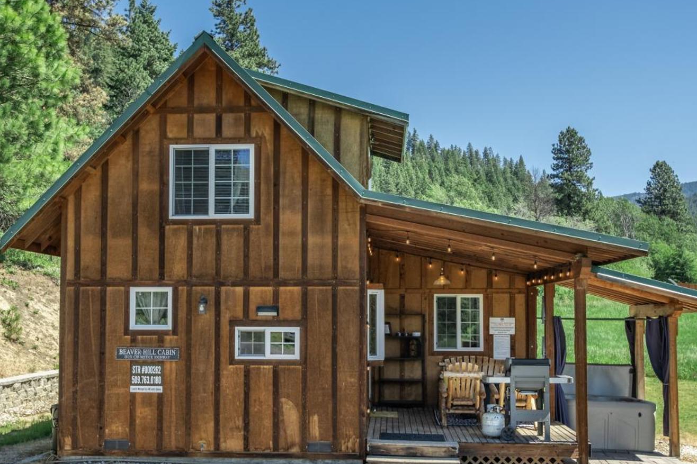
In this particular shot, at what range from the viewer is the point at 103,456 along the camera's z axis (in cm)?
1038

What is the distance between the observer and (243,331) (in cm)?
1050

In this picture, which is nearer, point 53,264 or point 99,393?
point 99,393

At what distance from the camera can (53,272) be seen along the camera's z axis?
24.1m

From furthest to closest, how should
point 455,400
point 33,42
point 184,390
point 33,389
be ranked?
1. point 33,42
2. point 33,389
3. point 455,400
4. point 184,390

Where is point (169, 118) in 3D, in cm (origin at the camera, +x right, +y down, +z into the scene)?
(-263, -165, 1078)

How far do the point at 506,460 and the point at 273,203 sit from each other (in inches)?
192

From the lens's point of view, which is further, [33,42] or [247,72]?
[33,42]

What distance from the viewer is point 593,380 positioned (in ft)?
42.4

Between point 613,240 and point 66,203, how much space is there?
300 inches

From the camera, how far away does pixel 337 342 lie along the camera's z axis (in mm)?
10332

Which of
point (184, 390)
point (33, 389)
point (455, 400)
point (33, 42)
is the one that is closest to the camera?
point (184, 390)

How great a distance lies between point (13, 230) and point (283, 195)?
3985 mm

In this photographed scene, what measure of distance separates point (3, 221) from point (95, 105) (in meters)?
10.3

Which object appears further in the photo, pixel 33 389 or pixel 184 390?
pixel 33 389

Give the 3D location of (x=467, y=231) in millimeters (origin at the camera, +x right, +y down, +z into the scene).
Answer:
(1628, -1, 10233)

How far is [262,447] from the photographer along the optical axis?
10.2m

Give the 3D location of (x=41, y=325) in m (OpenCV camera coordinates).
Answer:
(-8.99, 2.74, 21.09)

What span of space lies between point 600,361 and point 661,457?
53.5 feet

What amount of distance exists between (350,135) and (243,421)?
5153mm

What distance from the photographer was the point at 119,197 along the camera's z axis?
1074 cm

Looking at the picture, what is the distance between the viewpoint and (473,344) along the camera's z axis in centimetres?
1391

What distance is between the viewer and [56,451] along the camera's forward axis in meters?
10.5
